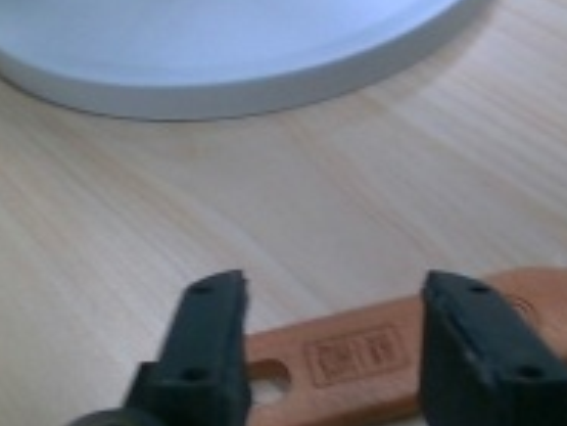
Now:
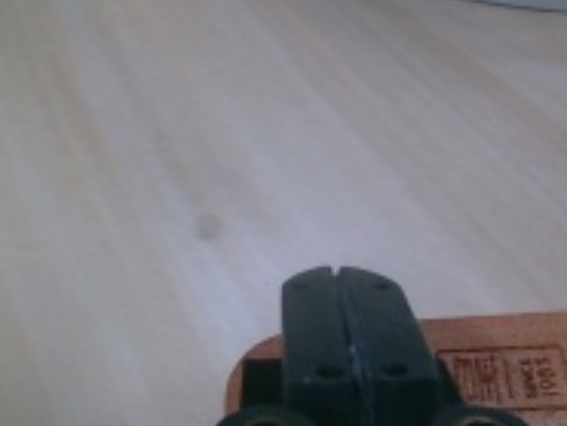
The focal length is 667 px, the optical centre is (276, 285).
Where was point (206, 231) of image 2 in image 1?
out of view
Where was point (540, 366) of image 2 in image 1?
moved
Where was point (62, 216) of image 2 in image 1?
out of view
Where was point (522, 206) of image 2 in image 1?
[148, 274]
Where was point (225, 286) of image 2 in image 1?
out of view
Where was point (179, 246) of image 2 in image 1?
out of view
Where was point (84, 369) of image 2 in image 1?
out of view
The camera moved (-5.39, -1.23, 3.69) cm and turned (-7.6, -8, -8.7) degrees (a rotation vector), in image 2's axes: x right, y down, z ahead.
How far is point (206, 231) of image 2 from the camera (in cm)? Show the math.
Same point in image 1: out of view, so can't triangulate
Depth ≈ 13.6 cm
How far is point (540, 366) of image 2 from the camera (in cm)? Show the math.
Same point in image 1: it moved, so can't triangulate
Depth ≈ 10.6 cm
